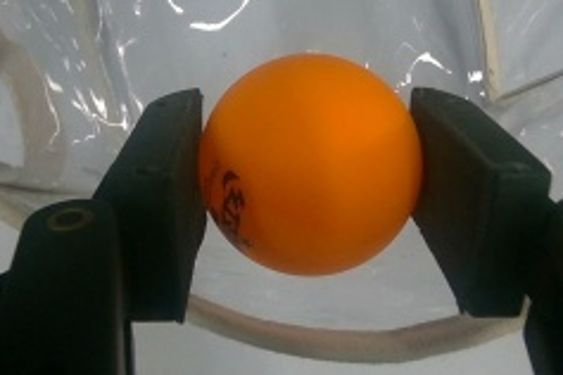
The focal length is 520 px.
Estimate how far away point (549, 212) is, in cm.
7.5
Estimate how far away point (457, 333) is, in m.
0.083
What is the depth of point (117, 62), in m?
0.307
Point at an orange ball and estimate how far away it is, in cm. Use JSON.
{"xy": [293, 188], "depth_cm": 8.2}
